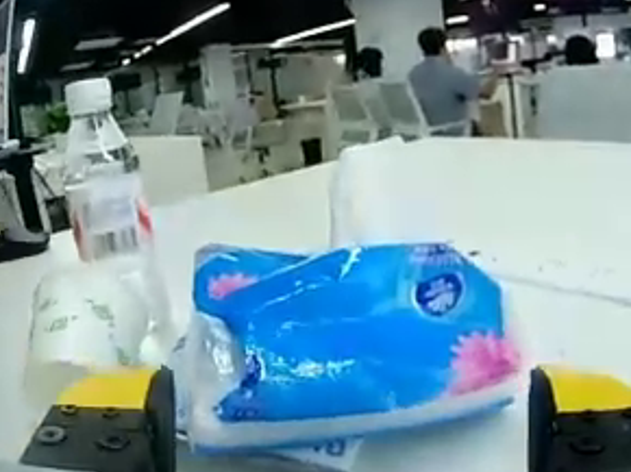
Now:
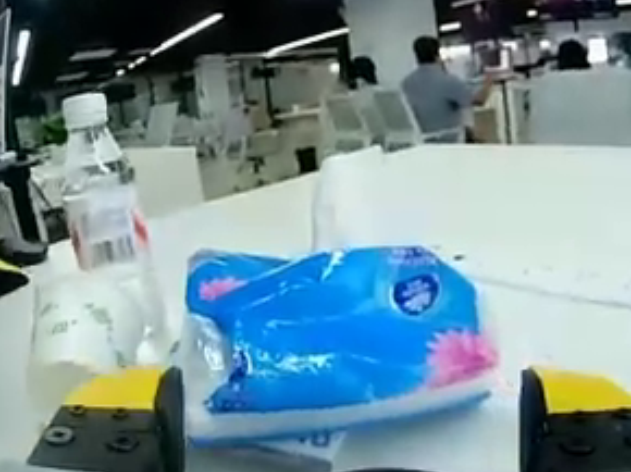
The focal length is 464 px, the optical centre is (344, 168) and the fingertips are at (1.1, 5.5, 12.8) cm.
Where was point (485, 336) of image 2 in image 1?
[508, 338]
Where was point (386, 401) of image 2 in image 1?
[407, 409]
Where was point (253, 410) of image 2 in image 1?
[266, 418]
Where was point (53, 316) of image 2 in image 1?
[52, 312]
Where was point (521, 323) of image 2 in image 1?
[534, 320]
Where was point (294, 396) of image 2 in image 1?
[311, 404]
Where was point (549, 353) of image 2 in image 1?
[561, 350]
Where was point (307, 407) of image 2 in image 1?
[322, 415]
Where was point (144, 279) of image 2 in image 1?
[147, 271]
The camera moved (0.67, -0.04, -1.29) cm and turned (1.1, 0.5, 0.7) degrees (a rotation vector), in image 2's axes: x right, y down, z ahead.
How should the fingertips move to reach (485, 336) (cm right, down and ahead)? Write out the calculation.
Match in image 1: (508, 338)
Lens distortion: too large to triangulate
Estimated depth: about 18.6 cm
Right of the camera: about 6.1 cm
Down from the camera: about 7.3 cm
From the fingertips = (right, down, depth) - fingertips = (6.1, 7.3, 18.6) - (1.1, 5.5, 12.8) = (5.0, 1.8, 5.8) cm
If I closed now, would that point be between the fingertips? no
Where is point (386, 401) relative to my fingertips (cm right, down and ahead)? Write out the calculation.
Match in image 1: (407, 409)
Lens distortion: too large to triangulate
Estimated depth: about 16.6 cm
Right of the camera: about 1.6 cm
Down from the camera: about 9.2 cm
From the fingertips = (right, down, depth) - fingertips = (1.6, 9.2, 16.6) - (1.1, 5.5, 12.8) = (0.5, 3.7, 3.8) cm
If I closed now, would that point be between the fingertips? no
